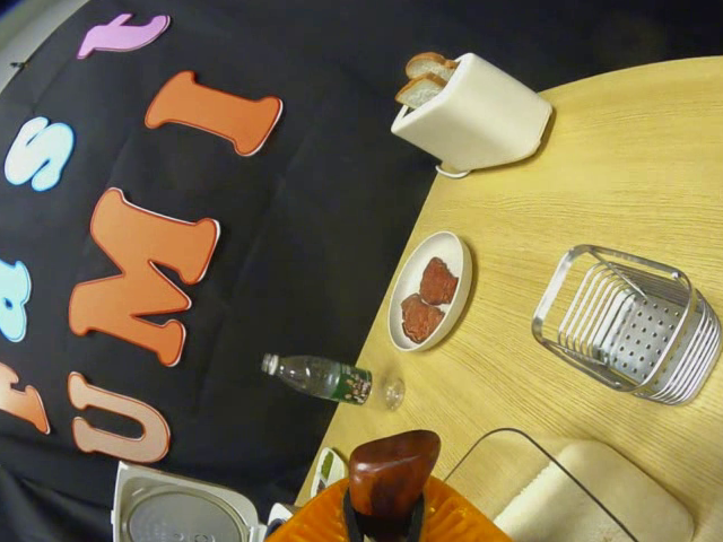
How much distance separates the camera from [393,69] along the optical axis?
0.731 metres

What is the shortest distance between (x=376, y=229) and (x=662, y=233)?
2.010 feet

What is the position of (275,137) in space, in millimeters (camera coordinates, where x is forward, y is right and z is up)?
(711, -186, 329)

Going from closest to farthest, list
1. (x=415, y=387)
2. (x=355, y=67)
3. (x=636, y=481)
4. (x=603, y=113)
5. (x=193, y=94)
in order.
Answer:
1. (x=636, y=481)
2. (x=603, y=113)
3. (x=415, y=387)
4. (x=193, y=94)
5. (x=355, y=67)

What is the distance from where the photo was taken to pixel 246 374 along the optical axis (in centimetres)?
78.2

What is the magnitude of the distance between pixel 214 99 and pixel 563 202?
0.715m

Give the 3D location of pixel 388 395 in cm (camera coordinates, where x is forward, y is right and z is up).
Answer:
(53.5, 4.1, -22.2)

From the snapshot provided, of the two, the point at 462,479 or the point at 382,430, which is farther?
the point at 382,430

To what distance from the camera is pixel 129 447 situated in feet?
2.401

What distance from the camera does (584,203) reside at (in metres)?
0.329

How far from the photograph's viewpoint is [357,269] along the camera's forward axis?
800mm

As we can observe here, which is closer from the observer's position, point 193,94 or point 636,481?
point 636,481

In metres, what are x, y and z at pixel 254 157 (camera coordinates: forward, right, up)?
(0.709, -0.226, 0.277)

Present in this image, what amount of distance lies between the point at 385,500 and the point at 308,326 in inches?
28.65

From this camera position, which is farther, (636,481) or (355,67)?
(355,67)

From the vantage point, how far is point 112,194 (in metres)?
0.641

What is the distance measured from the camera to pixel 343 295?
31.63 inches

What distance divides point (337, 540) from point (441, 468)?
1.258ft

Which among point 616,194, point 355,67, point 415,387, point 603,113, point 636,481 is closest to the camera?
point 636,481

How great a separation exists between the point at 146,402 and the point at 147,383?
66 mm

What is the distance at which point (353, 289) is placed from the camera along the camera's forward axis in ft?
2.644

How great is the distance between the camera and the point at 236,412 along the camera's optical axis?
0.793 metres

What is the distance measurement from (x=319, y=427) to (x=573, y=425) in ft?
2.447
